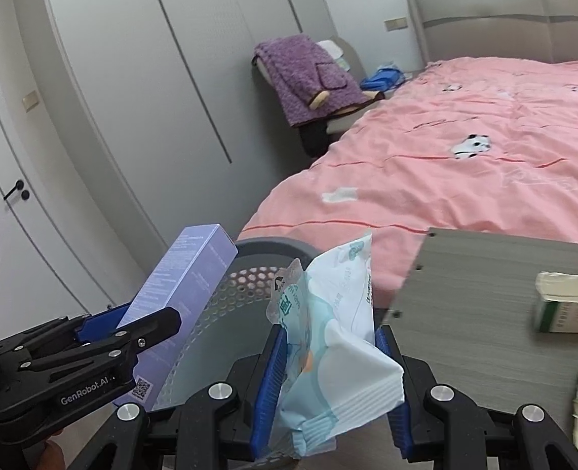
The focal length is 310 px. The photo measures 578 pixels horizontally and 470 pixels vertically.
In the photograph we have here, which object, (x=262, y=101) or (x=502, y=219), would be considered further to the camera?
(x=262, y=101)

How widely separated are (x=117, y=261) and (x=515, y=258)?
1.83 m

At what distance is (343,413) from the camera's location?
76mm

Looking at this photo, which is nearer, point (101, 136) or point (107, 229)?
point (101, 136)

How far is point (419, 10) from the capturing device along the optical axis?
5.197ft

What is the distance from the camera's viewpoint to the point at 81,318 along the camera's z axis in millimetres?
181

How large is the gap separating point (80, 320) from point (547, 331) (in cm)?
33.7

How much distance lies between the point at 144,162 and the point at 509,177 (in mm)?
1227

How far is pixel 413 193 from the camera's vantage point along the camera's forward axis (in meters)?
0.49

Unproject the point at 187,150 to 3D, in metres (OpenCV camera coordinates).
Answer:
(-0.458, -0.378, 1.309)

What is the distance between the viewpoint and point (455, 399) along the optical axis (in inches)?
2.49

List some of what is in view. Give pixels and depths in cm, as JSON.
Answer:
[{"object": "basket", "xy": [240, 286], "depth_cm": 40.4}, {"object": "grey wooden table", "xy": [483, 322], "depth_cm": 19.7}, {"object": "pale blue wet-wipe packet", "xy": [336, 327], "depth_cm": 8.9}]

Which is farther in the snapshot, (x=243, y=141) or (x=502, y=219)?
(x=243, y=141)

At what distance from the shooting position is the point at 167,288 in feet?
0.66

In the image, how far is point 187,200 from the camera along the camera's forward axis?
133.4cm

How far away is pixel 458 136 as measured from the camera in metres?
0.63

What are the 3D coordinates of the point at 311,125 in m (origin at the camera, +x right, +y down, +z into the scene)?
(0.096, -0.527, 1.435)

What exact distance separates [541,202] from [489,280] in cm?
26.7
